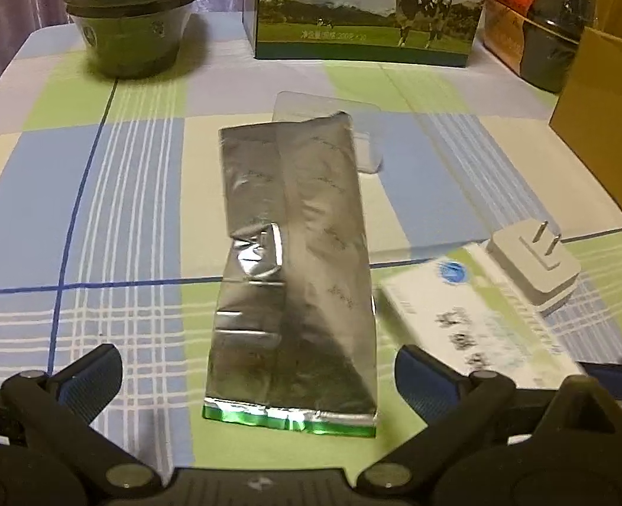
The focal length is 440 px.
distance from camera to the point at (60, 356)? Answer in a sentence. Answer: The point at (60, 356) is at a depth of 195mm.
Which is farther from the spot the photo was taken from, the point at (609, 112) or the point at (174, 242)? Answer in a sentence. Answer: Between the point at (609, 112) and the point at (174, 242), the one lying at greater depth is the point at (609, 112).
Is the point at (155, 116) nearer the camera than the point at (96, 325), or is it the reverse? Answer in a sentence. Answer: Between the point at (96, 325) and the point at (155, 116), the nearer to the camera turns out to be the point at (96, 325).
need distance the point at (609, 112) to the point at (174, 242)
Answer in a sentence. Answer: From the point at (609, 112) to the point at (174, 242) it is 410mm.
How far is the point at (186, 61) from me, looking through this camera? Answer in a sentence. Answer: From the viewpoint of this photo, the point at (186, 61) is 415mm away.
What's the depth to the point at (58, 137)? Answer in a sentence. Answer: The distance from the camera to the point at (58, 137) comes out to 308mm.
